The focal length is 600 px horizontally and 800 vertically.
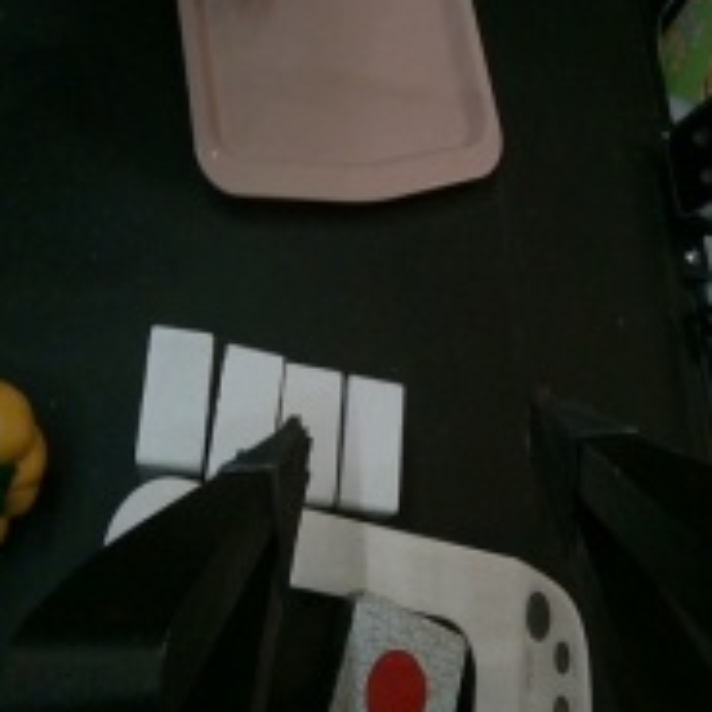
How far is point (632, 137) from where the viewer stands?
341mm

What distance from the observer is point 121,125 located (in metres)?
0.270

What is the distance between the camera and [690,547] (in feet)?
0.258

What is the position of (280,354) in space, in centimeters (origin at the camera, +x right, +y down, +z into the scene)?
(-3.2, -0.1, 25.9)

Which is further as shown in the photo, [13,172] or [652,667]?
[13,172]

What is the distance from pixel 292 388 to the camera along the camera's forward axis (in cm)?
21.8

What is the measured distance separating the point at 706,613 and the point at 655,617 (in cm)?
3.4

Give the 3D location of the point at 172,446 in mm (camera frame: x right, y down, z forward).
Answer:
(-61, 23, 207)

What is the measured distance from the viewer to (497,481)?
0.875 ft

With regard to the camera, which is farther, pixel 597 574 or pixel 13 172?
pixel 13 172

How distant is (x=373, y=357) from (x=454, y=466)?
51 millimetres

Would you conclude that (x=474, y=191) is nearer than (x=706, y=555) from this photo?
No

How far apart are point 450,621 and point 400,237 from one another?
13.6 centimetres

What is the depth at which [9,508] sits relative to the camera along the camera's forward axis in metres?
0.205

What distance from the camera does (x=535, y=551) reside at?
26.2 centimetres

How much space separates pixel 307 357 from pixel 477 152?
0.120 meters

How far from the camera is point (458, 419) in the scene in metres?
0.271

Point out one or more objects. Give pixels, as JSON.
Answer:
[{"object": "knife block", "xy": [268, 419]}]
